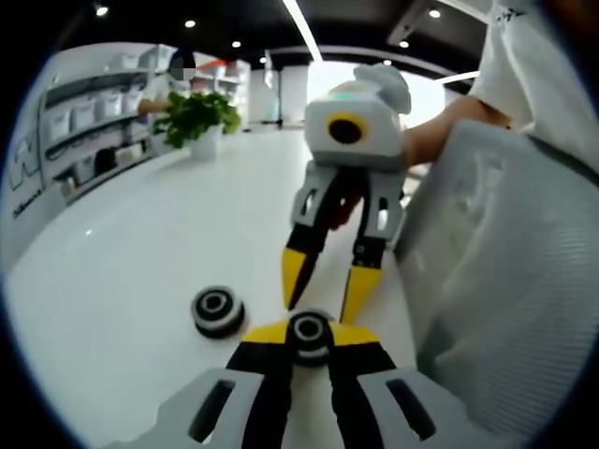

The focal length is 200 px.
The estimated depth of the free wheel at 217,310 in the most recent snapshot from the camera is 12.5 cm.
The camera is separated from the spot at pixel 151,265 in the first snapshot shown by 18.3 cm.
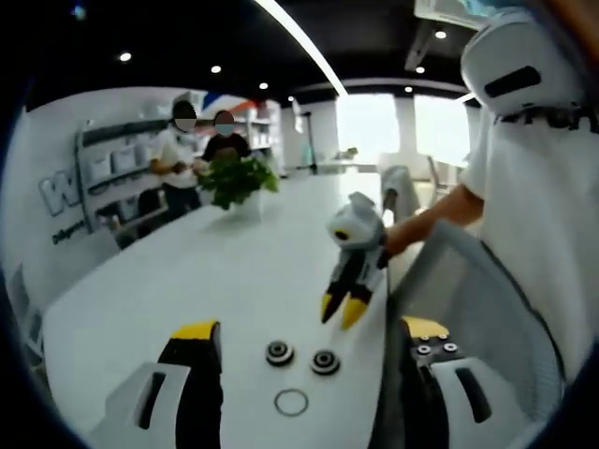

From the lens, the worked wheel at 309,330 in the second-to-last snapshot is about 12.0 cm away.
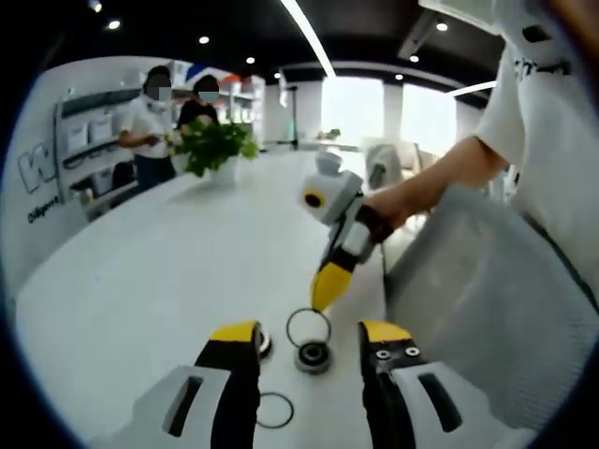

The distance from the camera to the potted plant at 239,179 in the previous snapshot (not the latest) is 79.9 cm.
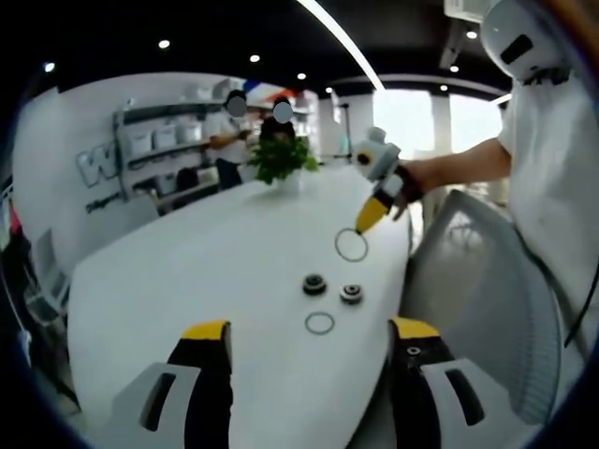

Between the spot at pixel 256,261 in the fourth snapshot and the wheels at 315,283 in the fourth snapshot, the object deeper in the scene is the spot at pixel 256,261 in the fourth snapshot.
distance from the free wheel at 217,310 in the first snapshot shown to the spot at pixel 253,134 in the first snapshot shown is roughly 160.5 cm
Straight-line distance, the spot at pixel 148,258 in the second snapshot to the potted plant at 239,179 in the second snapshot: 51.7 cm.
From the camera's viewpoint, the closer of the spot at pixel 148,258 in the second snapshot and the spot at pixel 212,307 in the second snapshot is the spot at pixel 212,307 in the second snapshot.
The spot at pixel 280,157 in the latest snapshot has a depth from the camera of 89.8 cm.
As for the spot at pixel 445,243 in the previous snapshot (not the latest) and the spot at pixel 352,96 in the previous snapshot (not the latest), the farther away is the spot at pixel 352,96 in the previous snapshot (not the latest).
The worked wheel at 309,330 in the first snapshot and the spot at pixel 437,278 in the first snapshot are 13.6 cm apart.
